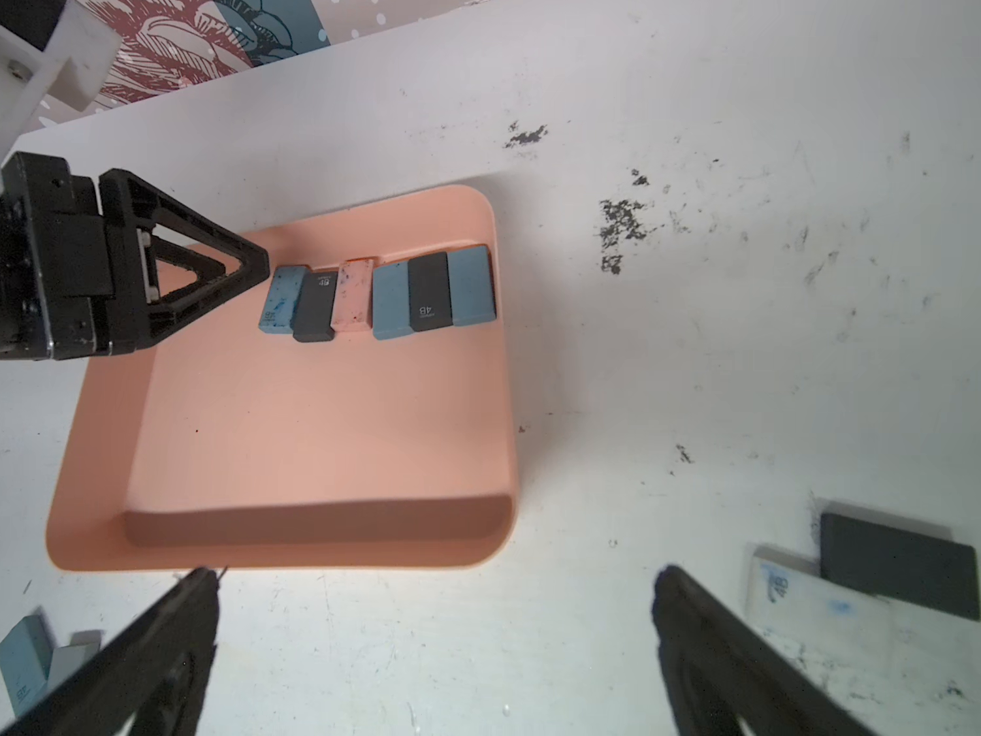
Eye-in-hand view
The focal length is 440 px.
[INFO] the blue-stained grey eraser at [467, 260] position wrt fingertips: right: 0.02 metres; up: 0.01 metres; forward: 0.20 metres
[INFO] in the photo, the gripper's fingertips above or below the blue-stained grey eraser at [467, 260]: below
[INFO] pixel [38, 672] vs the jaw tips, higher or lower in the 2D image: lower
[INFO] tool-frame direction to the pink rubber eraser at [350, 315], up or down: down
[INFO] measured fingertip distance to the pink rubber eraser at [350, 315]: 0.20 metres
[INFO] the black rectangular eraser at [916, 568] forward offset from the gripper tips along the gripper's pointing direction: 0.05 metres
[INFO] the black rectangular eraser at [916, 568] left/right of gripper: right
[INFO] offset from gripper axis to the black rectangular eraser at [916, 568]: right: 0.19 metres; down: 0.06 metres
